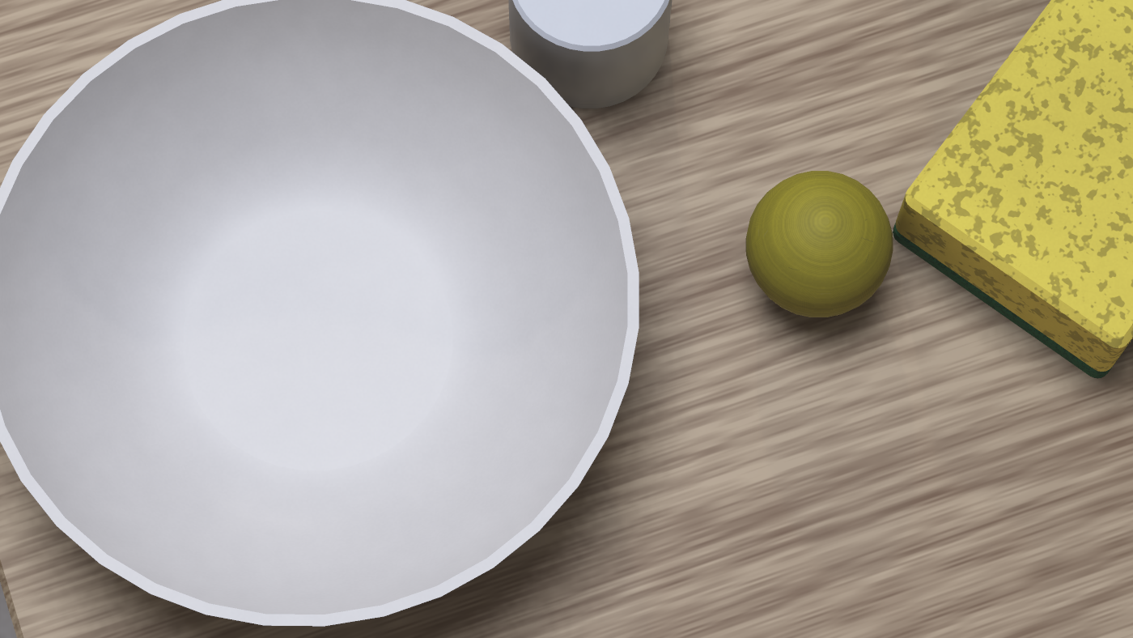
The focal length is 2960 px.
Question: Camera-to-bowl near (310, 308) range?
Answer: 32.3 in

Question: Camera-to-spot at (1033, 341) range?
Answer: 32.4 in

Question: Camera-to-ball near (819, 244) range?
Answer: 31.1 in

Question: Camera-to-spot at (424, 564) range?
Answer: 30.6 in

Question: Camera-to-spot at (623, 195) range?
Answer: 32.9 in

Question: Camera-to-spot at (249, 517) range?
Answer: 31.4 in

Question: What depth does the camera see the spot at (459, 584) at?
Answer: 29.8 in

